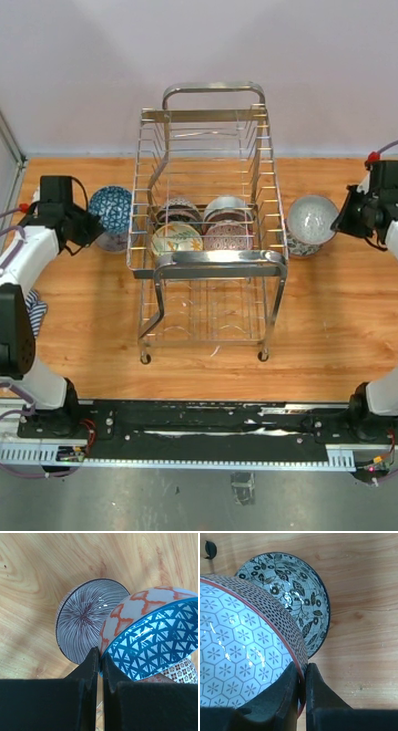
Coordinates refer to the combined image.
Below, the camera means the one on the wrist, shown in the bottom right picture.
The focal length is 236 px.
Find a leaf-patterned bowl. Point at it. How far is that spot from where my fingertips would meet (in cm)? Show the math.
Where the fingertips would meet: pixel (303, 668), depth: about 14.9 cm
Leaf-patterned bowl: pixel (298, 591), depth: about 27.6 cm
Ahead = object depth - fingertip depth = 27.6 - 14.9 = 12.7 cm
Right of the fingertips: about -1.2 cm
Down from the fingertips: about -7.3 cm
Total distance = sqrt(ahead^2 + right^2 + down^2) = sqrt(12.7^2 + (-1.2)^2 + (-7.3)^2) = 14.7 cm
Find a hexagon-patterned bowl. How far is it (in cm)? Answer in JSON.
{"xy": [213, 646], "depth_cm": 17.3}
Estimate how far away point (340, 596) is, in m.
0.274
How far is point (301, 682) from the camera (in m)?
0.127
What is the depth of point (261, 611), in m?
0.110
